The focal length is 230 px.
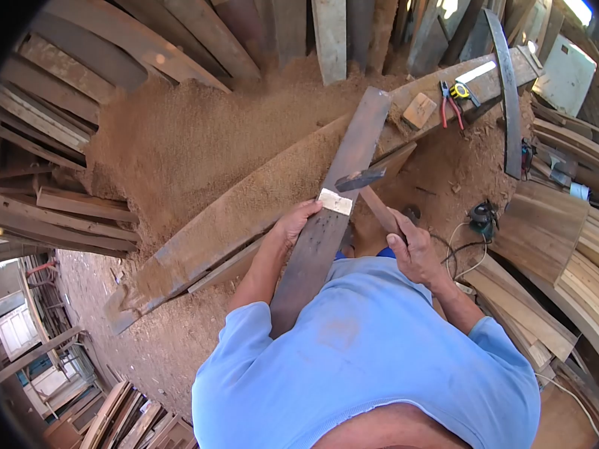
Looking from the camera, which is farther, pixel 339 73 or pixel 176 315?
pixel 176 315

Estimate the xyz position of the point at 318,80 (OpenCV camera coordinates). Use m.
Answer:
(0.079, -0.698, 0.958)

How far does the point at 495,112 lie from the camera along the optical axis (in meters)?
1.025

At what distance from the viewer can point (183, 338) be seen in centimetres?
169.2

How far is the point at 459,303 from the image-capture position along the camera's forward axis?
0.335 meters

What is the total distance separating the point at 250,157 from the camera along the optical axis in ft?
3.179

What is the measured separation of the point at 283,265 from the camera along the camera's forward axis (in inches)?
19.59

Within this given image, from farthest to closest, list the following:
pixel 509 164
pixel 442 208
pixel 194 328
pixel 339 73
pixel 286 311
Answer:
1. pixel 194 328
2. pixel 442 208
3. pixel 339 73
4. pixel 509 164
5. pixel 286 311

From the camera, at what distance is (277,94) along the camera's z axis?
100.3cm

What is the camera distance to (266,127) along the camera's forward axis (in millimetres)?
990

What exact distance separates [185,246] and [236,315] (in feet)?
1.685

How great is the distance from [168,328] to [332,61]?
91.96 inches

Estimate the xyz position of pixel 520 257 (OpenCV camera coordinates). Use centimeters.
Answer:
(123.2, 17.1, 83.3)

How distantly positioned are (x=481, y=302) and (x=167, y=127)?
207.8 centimetres

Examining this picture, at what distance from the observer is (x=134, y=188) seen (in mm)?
936

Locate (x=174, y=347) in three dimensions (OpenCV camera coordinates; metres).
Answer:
(-1.208, 1.140, 1.725)

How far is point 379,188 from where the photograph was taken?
1246 mm

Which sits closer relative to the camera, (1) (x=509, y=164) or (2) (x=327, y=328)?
(2) (x=327, y=328)

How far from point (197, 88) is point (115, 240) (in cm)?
126.7

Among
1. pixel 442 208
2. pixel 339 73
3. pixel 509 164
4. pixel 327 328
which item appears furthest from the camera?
pixel 442 208

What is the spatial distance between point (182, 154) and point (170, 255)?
17.00 inches

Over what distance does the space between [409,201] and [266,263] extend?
3.513 ft

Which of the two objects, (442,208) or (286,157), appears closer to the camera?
(286,157)
